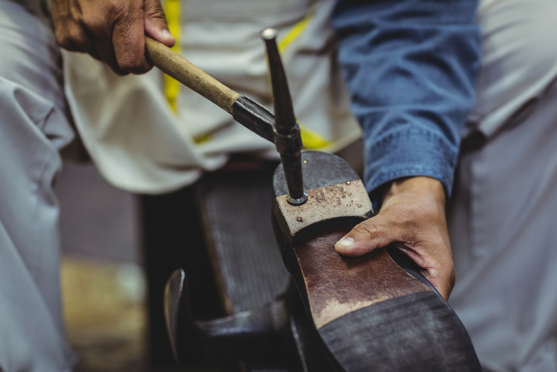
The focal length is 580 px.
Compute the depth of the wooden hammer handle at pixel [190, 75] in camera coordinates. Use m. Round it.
Approx. 0.47 m.
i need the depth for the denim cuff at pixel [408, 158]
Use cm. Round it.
Approx. 53 cm.
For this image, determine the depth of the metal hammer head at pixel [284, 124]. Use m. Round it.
Approx. 0.39 m.
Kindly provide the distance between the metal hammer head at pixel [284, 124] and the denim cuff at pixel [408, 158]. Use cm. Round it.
Approx. 18 cm.
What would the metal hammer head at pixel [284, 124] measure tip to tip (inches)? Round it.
Approx. 5 in.
